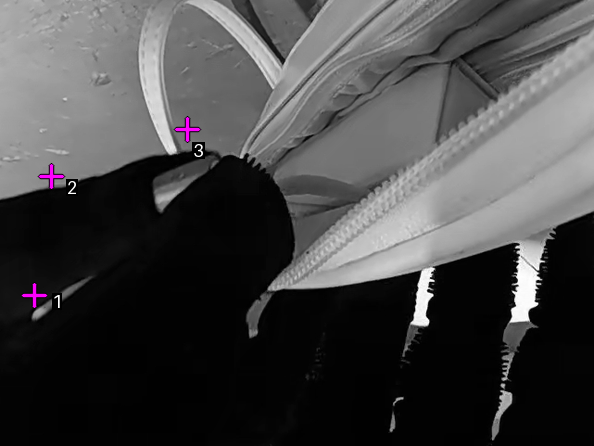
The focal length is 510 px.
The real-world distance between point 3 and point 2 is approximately 0.206 metres.
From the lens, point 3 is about 0.369 metres away.
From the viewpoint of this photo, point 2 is 0.514 metres away.
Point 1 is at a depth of 0.123 metres.
